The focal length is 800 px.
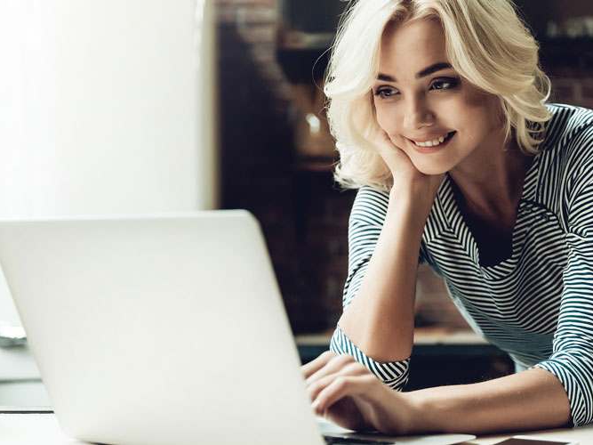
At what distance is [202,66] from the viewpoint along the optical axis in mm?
2307

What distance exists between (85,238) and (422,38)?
1.99 ft

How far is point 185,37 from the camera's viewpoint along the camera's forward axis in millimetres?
2142

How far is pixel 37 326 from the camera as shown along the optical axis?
0.75 m

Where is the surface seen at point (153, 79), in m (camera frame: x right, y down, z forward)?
(-0.37, -0.37, 2.13)

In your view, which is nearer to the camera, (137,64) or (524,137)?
(524,137)

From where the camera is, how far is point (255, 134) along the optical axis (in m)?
3.20

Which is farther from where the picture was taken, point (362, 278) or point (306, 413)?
point (362, 278)

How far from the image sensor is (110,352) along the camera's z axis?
698 millimetres

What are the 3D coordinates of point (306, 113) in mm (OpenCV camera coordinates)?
(39, -425, 3143)

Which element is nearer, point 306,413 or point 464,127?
point 306,413

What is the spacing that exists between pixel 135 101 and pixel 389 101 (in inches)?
44.3

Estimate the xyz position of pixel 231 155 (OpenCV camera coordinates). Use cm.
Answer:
(-26, -27, 321)

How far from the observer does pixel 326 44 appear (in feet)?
9.44

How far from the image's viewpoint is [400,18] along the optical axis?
111cm

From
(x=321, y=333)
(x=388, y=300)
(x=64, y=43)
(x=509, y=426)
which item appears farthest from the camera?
(x=321, y=333)

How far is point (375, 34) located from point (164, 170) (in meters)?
1.14

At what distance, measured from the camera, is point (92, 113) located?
211cm

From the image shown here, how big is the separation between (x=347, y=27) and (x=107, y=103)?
41.7 inches

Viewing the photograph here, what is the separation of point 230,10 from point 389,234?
2.27 metres

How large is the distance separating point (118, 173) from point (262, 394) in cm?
156

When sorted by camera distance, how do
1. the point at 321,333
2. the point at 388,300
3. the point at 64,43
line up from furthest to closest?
the point at 321,333
the point at 64,43
the point at 388,300

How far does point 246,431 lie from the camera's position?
0.67m
